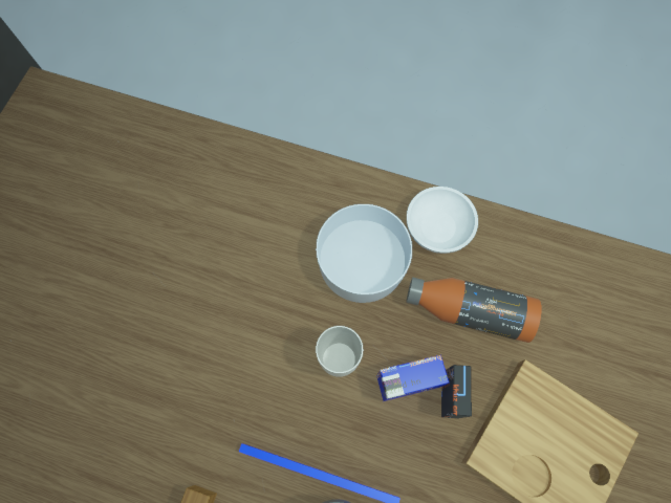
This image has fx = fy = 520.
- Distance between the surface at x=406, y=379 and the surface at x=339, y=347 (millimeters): 93
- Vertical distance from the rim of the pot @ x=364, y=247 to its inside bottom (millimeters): 40
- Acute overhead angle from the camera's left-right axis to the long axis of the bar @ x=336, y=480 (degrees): 18
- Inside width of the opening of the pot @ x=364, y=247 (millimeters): 104
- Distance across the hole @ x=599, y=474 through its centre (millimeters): 21
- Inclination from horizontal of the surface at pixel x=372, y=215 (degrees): 87
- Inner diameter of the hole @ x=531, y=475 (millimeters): 40
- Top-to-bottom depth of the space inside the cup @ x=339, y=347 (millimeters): 72
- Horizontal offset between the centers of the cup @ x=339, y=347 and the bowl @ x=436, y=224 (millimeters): 202
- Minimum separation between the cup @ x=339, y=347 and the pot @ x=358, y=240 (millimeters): 44
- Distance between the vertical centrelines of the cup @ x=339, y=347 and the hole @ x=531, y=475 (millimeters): 228
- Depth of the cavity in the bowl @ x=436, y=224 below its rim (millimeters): 25
